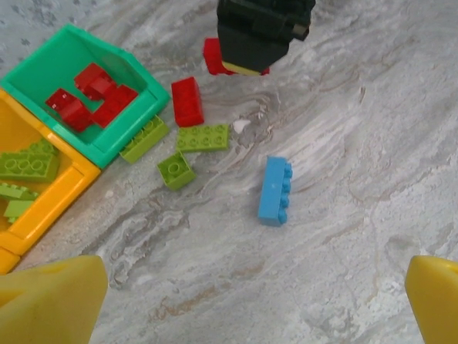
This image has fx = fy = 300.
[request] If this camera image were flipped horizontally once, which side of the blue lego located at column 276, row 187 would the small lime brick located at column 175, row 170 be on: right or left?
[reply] right
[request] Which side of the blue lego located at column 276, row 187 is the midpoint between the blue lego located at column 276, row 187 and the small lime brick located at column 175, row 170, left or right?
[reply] left
